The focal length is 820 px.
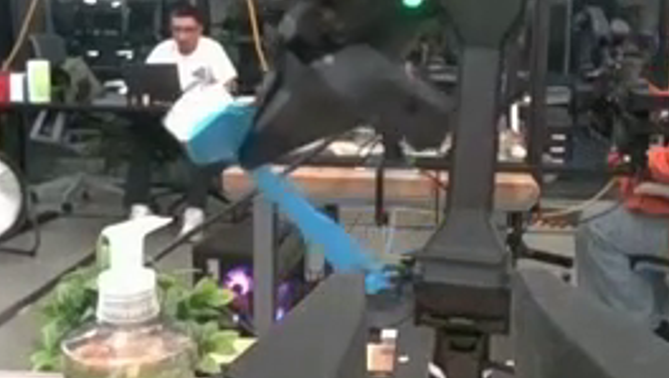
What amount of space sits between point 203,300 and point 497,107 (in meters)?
0.299

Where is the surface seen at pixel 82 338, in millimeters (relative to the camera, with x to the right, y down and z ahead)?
(-119, 71, 395)

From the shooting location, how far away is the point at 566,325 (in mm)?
84

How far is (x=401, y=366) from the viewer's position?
0.785 meters

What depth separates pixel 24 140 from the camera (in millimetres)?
4625

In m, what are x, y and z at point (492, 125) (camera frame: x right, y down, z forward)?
(0.137, -0.055, 0.703)

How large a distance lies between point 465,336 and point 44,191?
14.320 feet

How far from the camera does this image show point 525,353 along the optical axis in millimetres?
97

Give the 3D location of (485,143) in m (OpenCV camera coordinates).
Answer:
(0.131, -0.039, 0.704)

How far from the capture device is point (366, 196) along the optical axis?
207.7 cm

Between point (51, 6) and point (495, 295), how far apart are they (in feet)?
15.484

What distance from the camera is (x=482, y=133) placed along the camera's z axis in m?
0.702

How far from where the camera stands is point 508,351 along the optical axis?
77.8 centimetres

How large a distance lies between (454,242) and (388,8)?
297 mm

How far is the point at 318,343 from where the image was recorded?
0.083 metres

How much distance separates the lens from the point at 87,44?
4.908 m
